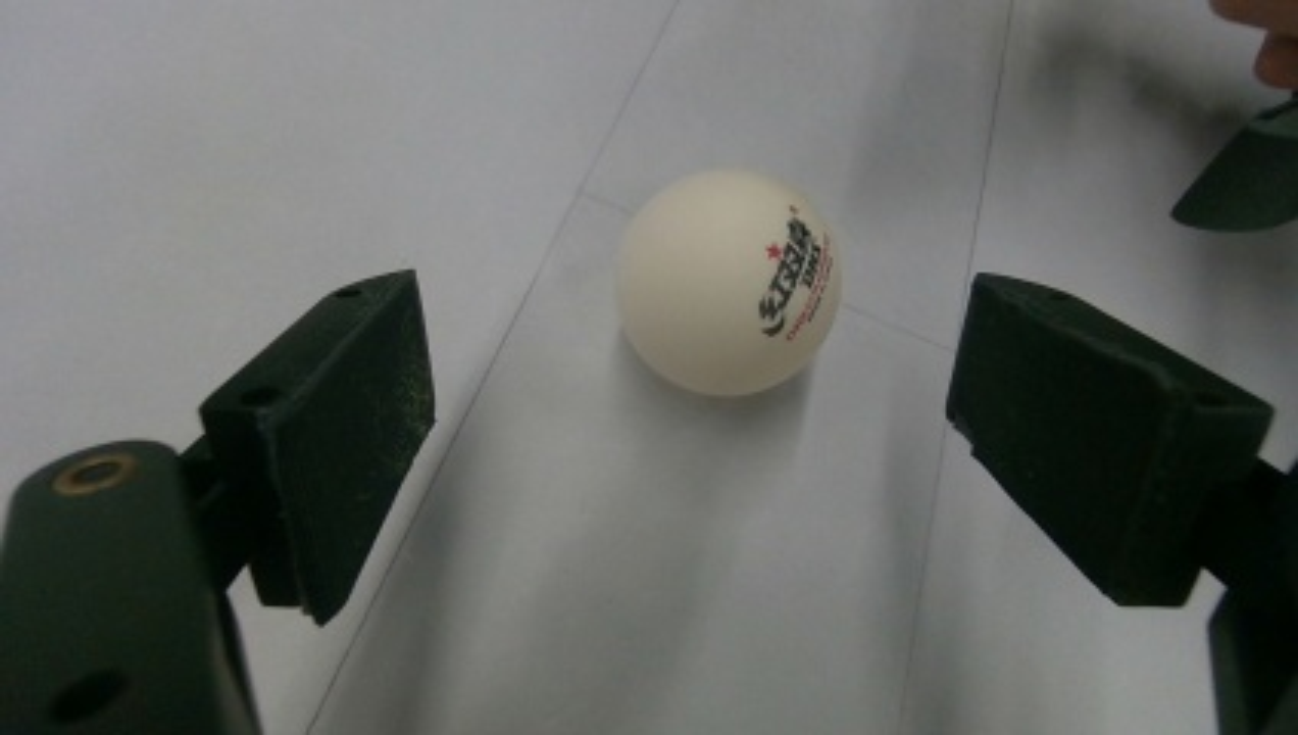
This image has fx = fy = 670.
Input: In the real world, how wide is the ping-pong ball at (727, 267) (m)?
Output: Around 0.036 m, I'd say.
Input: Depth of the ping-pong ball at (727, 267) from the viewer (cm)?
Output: 10.1 cm, roughly.
